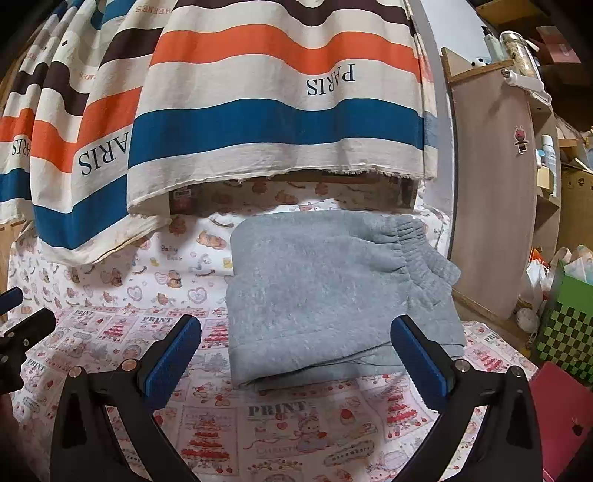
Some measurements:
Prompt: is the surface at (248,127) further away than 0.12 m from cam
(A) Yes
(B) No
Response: (A) Yes

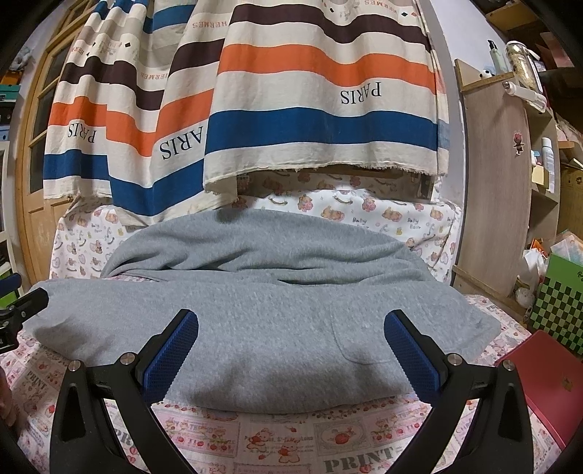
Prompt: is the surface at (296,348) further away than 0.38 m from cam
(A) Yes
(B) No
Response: (B) No

